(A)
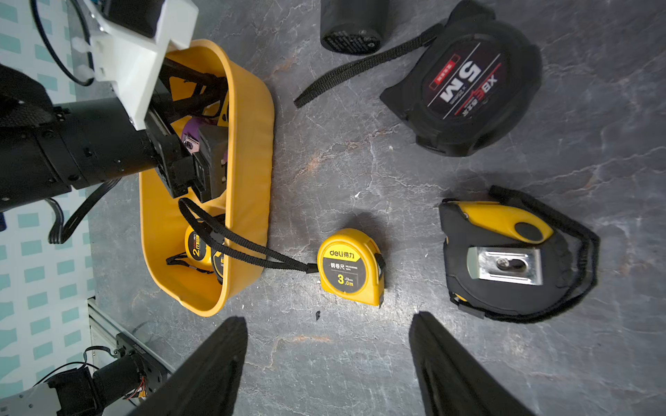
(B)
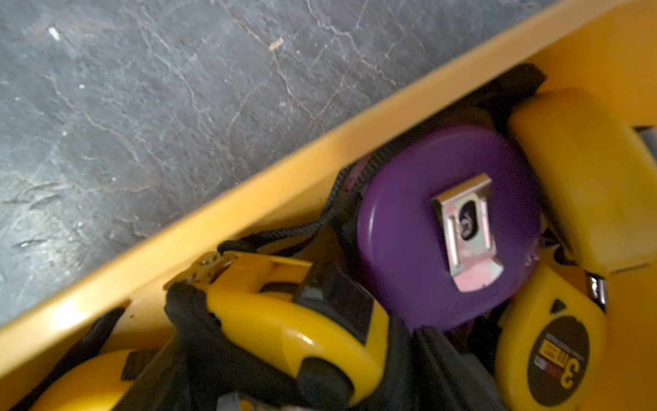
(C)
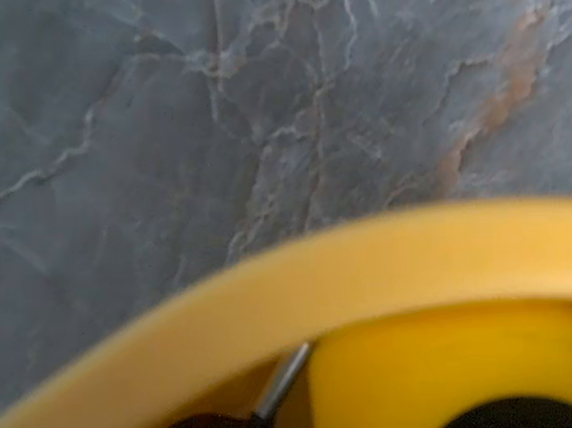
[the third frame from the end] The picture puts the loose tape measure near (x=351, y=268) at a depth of 0.19 m.
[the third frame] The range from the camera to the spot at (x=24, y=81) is 0.11 m.
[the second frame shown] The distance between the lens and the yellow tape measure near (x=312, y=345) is 0.07 m.
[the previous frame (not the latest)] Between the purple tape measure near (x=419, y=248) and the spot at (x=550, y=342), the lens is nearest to the purple tape measure near (x=419, y=248).
